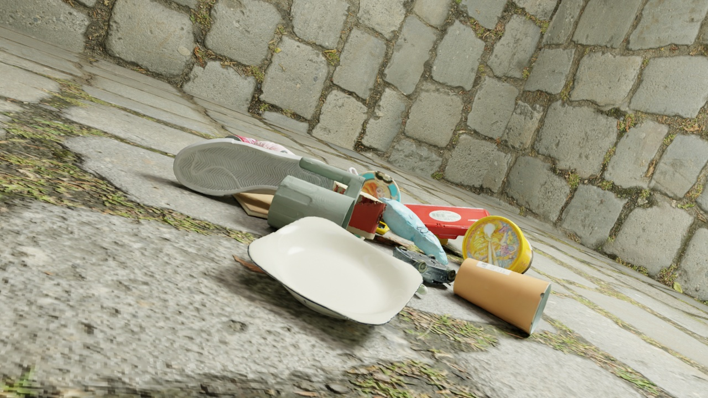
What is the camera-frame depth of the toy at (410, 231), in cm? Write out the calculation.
Edges: (383, 212), (447, 262)
Real size parallel to the image plane ≈ 14.8 cm
Apparent size = √((447 − 383)² + (262 − 212)²) = 81 px
Focal length ≈ 510 px
Depth = focal length × real size / apparent size = 510 × 14.8 / 81 = 93.2 cm
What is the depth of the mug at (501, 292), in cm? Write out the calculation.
Edges: (455, 276), (543, 311)
Real size parallel to the image plane ≈ 13.6 cm
Apparent size = √((543 − 455)² + (311 − 276)²) = 95 px
Depth = focal length × real size / apparent size = 510 × 13.6 / 95 = 73.0 cm
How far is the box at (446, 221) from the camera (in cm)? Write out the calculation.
Edges: (408, 207), (489, 213)
Real size parallel to the image plane ≈ 17.7 cm
Apparent size = √((489 − 408)² + (213 − 207)²) = 81 px
Depth = focal length × real size / apparent size = 510 × 17.7 / 81 = 111.4 cm
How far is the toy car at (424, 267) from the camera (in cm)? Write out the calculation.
Edges: (394, 248), (451, 283)
Real size parallel to the image plane ≈ 10.0 cm
Apparent size = √((451 − 394)² + (283 − 248)²) = 67 px
Depth = focal length × real size / apparent size = 510 × 10.0 / 67 = 76.1 cm
